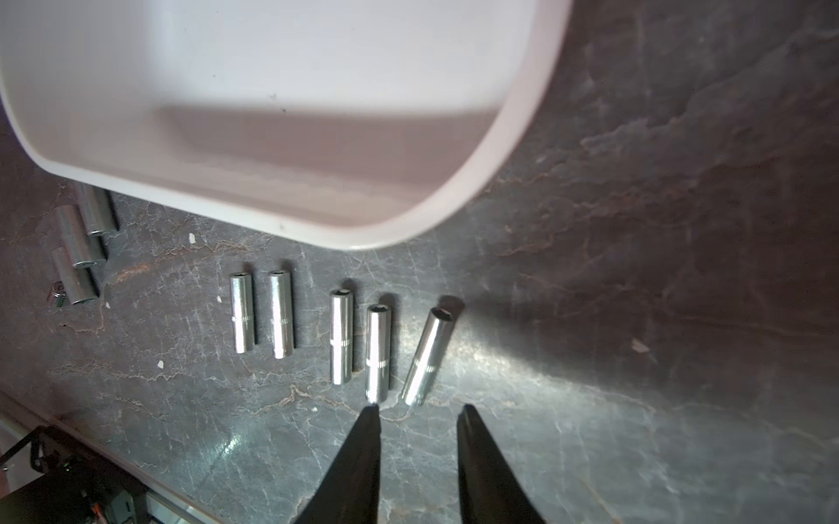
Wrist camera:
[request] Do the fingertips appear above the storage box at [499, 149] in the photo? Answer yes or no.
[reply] no
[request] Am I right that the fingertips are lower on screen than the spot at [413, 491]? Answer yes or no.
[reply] no
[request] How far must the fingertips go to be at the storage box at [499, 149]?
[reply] around 8.1 cm
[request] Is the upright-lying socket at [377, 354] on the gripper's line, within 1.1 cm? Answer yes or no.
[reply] no
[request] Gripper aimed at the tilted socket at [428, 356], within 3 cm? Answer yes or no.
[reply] yes
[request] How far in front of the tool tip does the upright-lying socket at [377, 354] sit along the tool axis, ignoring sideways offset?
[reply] around 4.8 cm
